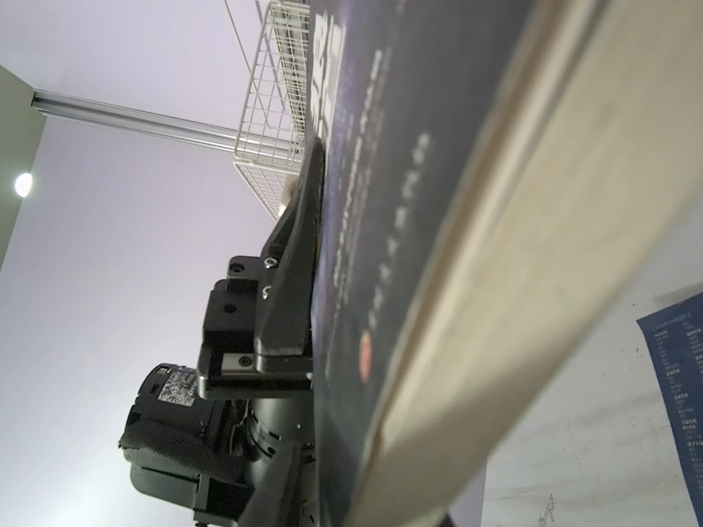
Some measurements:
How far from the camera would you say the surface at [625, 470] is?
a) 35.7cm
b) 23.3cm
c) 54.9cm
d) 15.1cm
a
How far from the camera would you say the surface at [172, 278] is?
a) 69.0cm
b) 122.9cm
a
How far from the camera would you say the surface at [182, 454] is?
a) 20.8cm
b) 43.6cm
a
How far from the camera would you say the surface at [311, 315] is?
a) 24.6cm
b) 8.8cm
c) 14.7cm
c
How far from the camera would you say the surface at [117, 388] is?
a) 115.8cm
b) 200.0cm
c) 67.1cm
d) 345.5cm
c
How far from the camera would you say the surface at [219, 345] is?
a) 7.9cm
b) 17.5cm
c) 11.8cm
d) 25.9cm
b
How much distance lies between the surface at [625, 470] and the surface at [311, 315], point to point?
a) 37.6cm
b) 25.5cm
a
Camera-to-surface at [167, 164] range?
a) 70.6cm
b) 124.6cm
a
